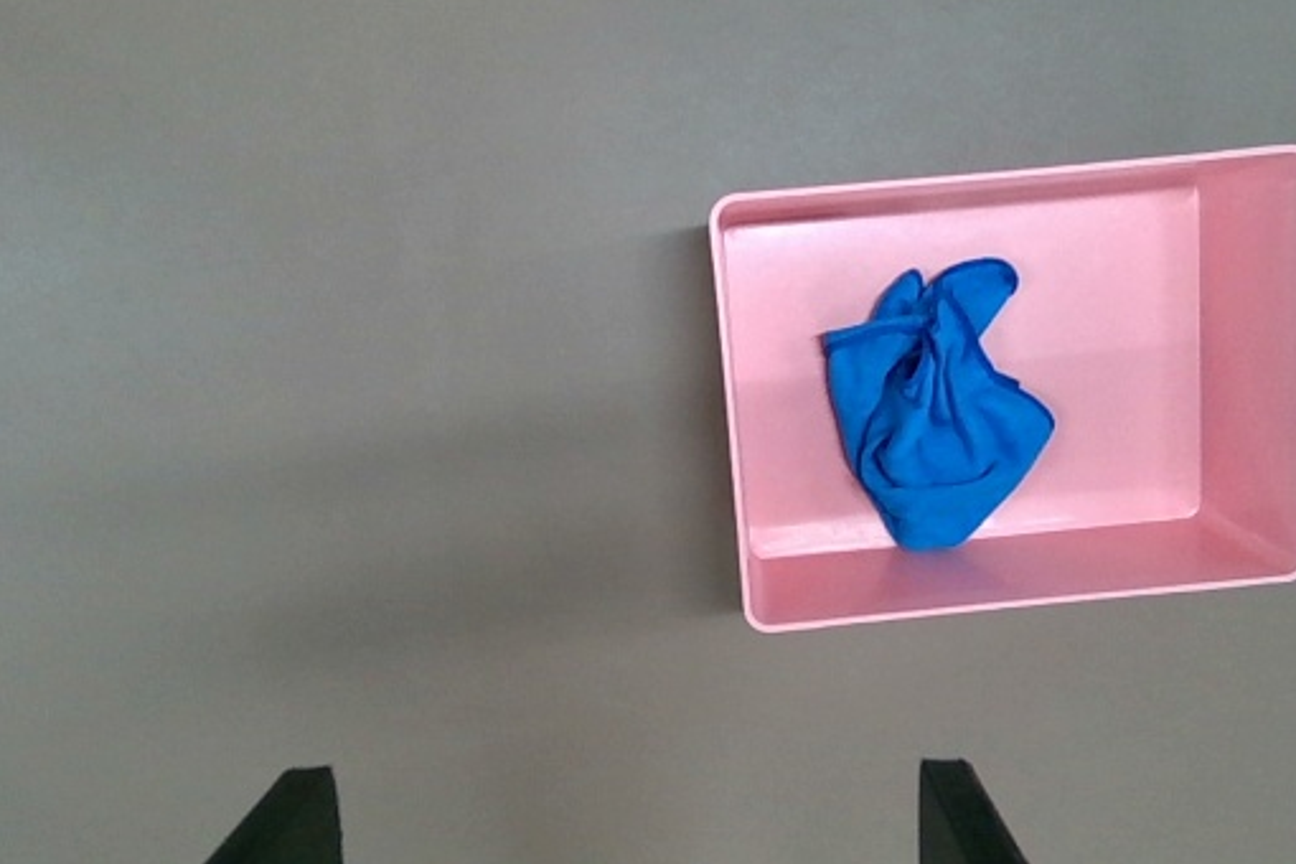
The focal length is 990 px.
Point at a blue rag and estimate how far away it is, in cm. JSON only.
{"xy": [946, 433], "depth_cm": 60.3}
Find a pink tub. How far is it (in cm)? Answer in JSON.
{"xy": [1160, 318], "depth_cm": 62.1}
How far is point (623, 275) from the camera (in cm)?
61.0
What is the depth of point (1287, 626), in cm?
65.7
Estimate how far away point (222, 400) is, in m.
0.620
